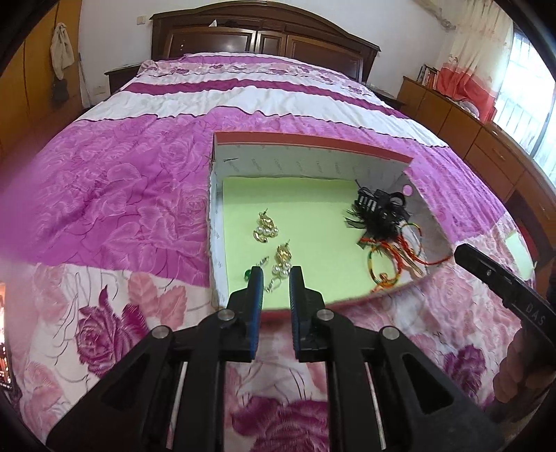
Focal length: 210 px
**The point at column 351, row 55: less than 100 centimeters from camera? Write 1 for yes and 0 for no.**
0

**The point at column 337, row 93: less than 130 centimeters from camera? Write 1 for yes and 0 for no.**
1

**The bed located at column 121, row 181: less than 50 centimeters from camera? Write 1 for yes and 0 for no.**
1

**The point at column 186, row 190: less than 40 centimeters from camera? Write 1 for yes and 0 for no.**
1

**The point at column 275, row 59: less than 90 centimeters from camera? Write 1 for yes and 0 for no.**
0

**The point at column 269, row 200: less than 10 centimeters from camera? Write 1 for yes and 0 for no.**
0

